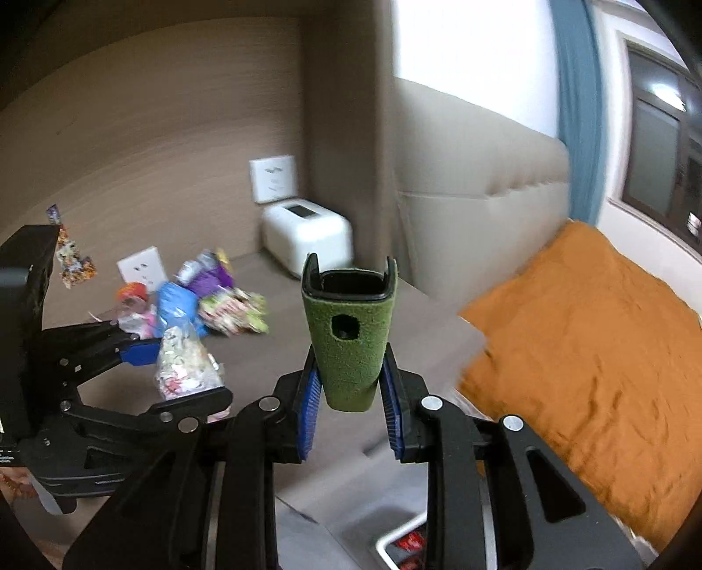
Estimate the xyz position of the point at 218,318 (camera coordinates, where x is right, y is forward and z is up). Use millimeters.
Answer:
(-160, 302, -37)

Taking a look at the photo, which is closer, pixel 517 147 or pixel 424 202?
pixel 424 202

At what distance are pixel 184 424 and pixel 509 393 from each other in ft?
2.195

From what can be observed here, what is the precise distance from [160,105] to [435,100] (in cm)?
55.2

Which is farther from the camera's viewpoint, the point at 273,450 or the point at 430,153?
the point at 430,153

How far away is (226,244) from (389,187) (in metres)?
0.328

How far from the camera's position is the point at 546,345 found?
0.617m

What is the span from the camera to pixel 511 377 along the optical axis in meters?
0.553

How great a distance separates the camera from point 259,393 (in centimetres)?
26.3

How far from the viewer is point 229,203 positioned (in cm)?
45.1

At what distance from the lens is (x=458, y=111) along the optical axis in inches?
19.91

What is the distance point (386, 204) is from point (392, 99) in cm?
15.6

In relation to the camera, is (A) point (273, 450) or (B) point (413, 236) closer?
(A) point (273, 450)

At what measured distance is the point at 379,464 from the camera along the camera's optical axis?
405 mm

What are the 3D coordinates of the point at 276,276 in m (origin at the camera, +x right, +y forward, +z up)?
(-0.126, 0.452, 0.021)

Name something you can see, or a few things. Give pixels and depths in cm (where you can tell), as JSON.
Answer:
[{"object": "green case", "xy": [349, 340], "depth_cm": 8.4}, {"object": "clear bag", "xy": [187, 364]}]

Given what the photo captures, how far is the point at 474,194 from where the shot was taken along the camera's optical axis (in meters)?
0.588

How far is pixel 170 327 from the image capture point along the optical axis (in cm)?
14.9
